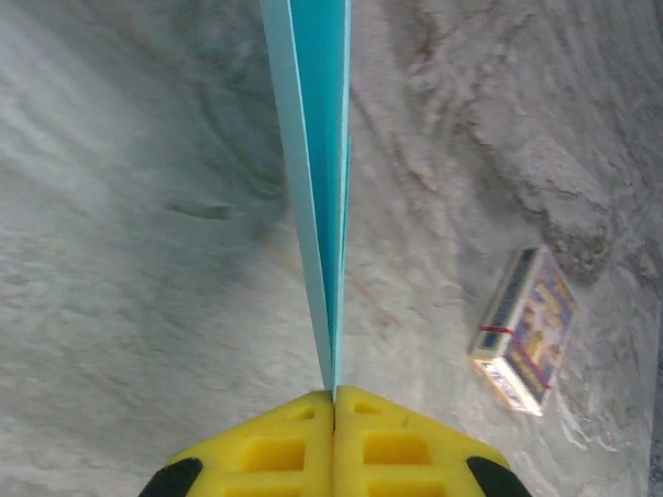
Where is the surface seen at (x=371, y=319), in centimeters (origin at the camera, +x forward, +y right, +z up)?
(20.8, 1.9, -3.4)

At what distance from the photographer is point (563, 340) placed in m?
0.28

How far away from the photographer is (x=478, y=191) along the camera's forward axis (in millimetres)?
268

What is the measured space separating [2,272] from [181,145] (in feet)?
0.23

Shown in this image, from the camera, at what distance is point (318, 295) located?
83mm

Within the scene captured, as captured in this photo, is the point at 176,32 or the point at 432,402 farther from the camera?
the point at 432,402

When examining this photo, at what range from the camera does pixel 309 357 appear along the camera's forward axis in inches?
7.32

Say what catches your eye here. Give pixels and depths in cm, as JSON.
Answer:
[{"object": "blue paper", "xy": [319, 150], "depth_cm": 8.2}]

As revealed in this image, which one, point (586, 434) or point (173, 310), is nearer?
point (173, 310)

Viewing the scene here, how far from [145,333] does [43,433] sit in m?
0.04

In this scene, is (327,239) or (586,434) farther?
(586,434)

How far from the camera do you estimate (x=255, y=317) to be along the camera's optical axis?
17.2 cm

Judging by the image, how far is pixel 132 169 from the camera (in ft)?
0.49

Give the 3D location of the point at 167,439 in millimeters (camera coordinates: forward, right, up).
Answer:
(149, -57, -67)

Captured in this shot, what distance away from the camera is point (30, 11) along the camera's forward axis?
0.440 feet

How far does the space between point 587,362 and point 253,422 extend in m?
0.34

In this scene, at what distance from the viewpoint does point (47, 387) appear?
0.13m

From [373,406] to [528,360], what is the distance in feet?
0.68
